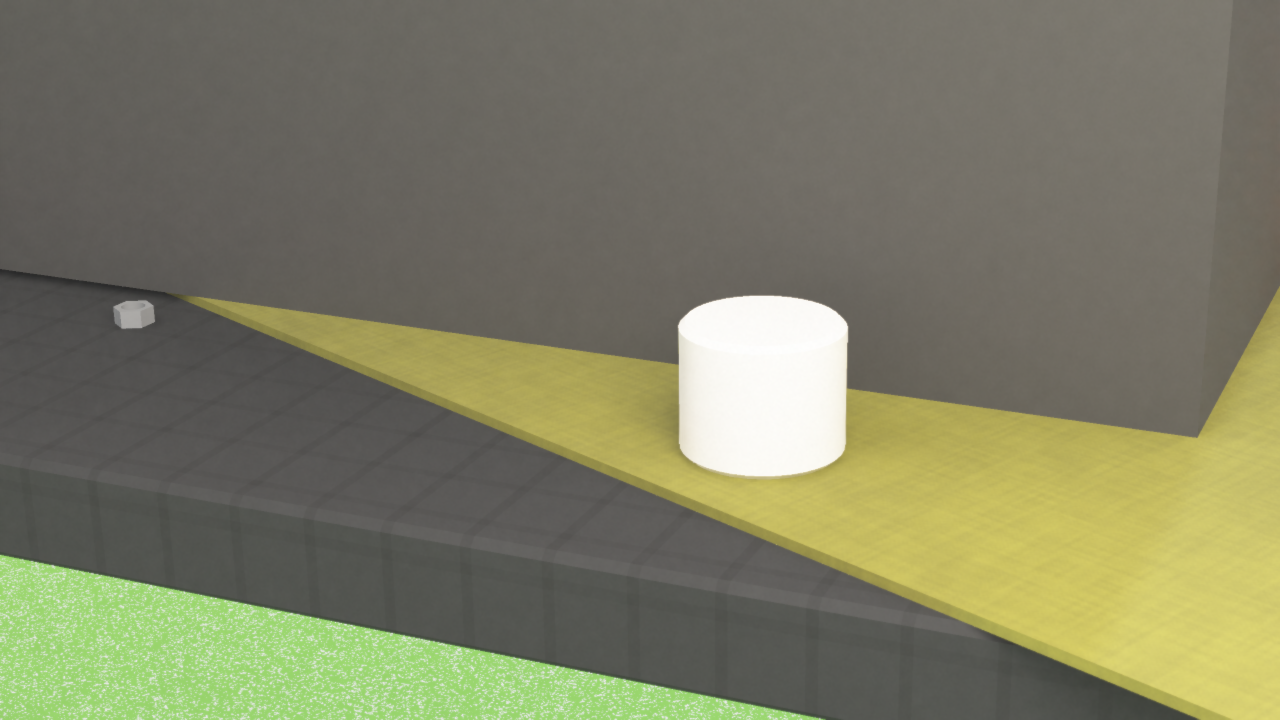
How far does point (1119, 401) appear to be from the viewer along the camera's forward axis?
1.594ft

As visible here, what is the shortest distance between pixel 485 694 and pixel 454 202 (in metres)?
1.783

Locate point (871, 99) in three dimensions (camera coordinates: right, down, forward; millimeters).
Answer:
(55, -61, 488)

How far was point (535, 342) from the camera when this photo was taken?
0.549 m

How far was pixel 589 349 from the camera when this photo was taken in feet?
1.781

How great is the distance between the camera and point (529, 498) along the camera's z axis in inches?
18.12

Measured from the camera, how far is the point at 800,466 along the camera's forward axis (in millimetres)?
461

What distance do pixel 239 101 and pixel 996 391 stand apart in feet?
0.723

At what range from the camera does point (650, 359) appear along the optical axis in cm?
53.6

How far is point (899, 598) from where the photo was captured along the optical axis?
1.348 ft

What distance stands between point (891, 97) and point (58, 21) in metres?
0.245

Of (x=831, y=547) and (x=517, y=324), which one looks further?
(x=517, y=324)

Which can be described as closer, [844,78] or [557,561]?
[557,561]

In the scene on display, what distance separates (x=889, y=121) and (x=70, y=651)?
2067 mm

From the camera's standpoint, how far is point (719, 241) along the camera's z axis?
517mm

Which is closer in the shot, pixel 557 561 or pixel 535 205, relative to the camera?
pixel 557 561

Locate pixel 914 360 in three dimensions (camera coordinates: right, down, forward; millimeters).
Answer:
(67, 0, 505)

